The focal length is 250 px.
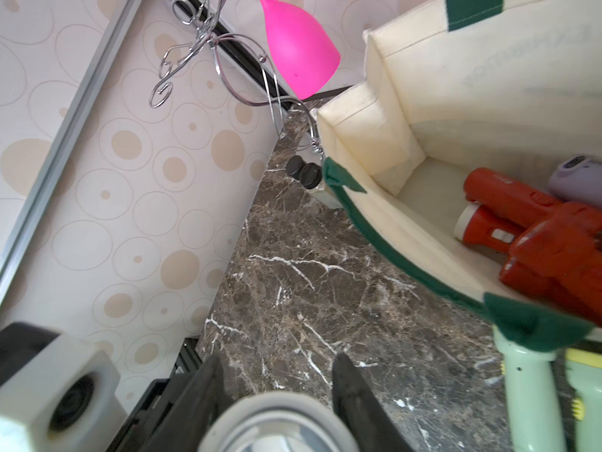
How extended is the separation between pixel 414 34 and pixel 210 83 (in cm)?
53.3

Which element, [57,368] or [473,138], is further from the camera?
[473,138]

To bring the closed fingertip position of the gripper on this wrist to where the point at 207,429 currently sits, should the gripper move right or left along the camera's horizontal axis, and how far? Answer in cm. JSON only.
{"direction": "left", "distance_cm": 2.1}

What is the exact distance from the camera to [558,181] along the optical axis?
0.892 feet

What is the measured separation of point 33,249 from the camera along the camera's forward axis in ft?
1.460

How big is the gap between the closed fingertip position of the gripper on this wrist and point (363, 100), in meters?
0.248

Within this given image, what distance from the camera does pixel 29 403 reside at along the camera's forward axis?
74mm

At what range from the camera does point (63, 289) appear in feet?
1.607

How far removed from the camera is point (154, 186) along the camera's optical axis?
1.896 feet

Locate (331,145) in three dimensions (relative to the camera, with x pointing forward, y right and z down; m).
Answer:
(0.271, 0.031, -0.079)

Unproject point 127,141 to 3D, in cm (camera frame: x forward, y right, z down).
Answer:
(52.1, -38.4, -17.3)

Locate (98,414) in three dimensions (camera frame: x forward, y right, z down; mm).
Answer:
(102, -88, 76)

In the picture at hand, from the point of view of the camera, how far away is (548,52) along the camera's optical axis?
0.232 m

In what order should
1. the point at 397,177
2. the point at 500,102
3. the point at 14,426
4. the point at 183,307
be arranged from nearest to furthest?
1. the point at 14,426
2. the point at 500,102
3. the point at 397,177
4. the point at 183,307

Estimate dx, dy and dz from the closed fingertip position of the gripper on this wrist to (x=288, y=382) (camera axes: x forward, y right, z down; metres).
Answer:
(0.366, -0.016, 0.216)

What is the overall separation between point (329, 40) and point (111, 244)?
1.889 ft

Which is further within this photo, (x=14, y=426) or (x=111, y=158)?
(x=111, y=158)

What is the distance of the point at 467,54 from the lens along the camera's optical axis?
26.6 centimetres

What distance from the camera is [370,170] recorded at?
37.0 centimetres

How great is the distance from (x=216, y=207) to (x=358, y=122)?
0.516 meters

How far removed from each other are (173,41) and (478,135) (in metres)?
0.624

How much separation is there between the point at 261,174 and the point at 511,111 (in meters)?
0.609

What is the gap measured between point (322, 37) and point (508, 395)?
0.442m

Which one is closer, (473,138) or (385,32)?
(385,32)

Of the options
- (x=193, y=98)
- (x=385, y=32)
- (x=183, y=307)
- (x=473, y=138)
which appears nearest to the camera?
(x=385, y=32)

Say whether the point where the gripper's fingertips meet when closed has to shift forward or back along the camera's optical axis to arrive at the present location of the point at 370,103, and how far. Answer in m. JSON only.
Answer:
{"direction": "forward", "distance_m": 0.172}

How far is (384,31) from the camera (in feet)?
0.836
